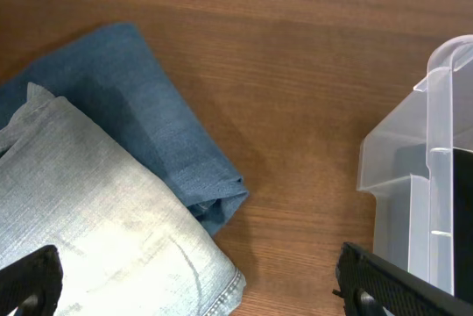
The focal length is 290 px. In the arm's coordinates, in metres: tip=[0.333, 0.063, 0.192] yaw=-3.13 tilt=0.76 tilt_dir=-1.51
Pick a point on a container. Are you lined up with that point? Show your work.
Container: pixel (431, 125)
Going straight down, the gripper lands at: (209, 253)
Offset right in the image ≈ 0.145 m
Offset up in the image ≈ 0.079 m
Image right, in the arm's axes = (cos(yaw), sin(yaw)) = (cos(-3.13), sin(-3.13)) = (-1.000, -0.012)
Image up, in the arm's axes = (-sin(yaw), cos(yaw)) = (0.012, -1.000)
Move = offset right × image right + offset up × image up = 0.145 × (-1.000, -0.012) + 0.079 × (0.012, -1.000) = (-0.144, -0.081) m
Goal = tip + move = (0.333, 0.063) + (-0.144, -0.081) = (0.189, -0.018) m
Distance to move = √((-0.144)² + (-0.081)²) = 0.165 m
Lined up (within 0.02 m)? 0.165 ≥ 0.02, so no
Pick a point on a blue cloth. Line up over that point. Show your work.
Blue cloth: pixel (104, 71)
Going straight down, the gripper lands at: (209, 253)
Offset right in the image ≈ -0.107 m
Offset up in the image ≈ 0.176 m
Image right, in the arm's axes = (cos(yaw), sin(yaw)) = (cos(-3.13), sin(-3.13)) = (-1.000, -0.012)
Image up, in the arm's axes = (-sin(yaw), cos(yaw)) = (0.012, -1.000)
Move = offset right × image right + offset up × image up = -0.107 × (-1.000, -0.012) + 0.176 × (0.012, -1.000) = (0.109, -0.175) m
Goal = tip + move = (0.333, 0.063) + (0.109, -0.175) = (0.442, -0.112) m
Distance to move = √(0.109² + (-0.175)²) = 0.206 m
Lined up to begin with (within 0.02 m)? 0.206 ≥ 0.02, so no
